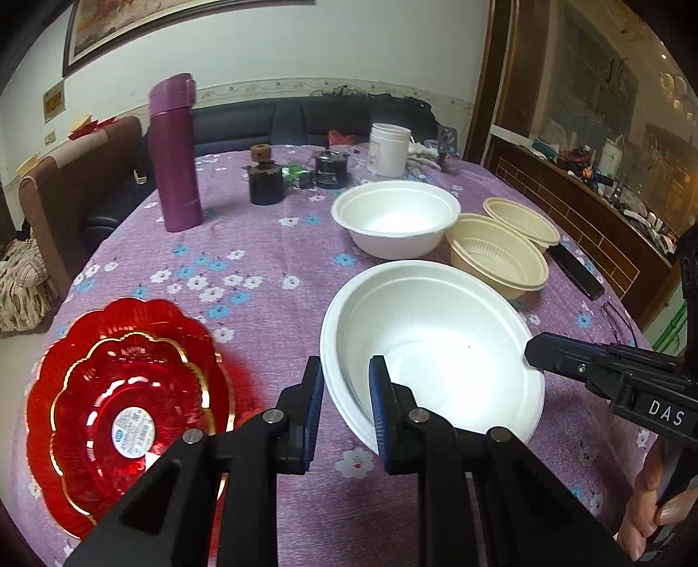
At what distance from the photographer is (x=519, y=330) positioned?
149mm

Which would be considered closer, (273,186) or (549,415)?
(549,415)

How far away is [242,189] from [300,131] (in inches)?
42.23

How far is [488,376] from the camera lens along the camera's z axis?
154mm

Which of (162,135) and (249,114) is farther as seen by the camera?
(249,114)

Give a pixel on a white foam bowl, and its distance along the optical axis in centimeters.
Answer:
(436, 345), 17.7 centimeters

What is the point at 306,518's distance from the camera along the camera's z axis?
0.400 feet

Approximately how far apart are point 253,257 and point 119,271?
7.56 inches

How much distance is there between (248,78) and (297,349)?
1769mm

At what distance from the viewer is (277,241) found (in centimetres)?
32.6

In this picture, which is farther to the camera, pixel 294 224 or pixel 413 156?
pixel 413 156

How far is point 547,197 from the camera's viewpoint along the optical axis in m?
0.90

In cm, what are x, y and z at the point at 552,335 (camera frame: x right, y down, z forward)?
(12.3, 2.5, 12.6)

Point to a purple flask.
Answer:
(175, 153)

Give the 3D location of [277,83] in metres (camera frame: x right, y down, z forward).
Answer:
(-0.435, -1.296, 1.241)

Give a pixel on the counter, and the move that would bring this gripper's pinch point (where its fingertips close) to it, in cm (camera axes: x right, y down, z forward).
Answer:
[262,271], offset (-9.4, -6.0, 15.4)

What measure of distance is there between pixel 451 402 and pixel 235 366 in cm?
16.4

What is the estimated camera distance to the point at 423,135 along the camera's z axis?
4.525ft

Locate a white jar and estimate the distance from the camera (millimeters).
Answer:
[389, 148], 488 millimeters

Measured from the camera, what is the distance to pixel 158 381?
0.17 m

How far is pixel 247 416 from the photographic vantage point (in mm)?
171
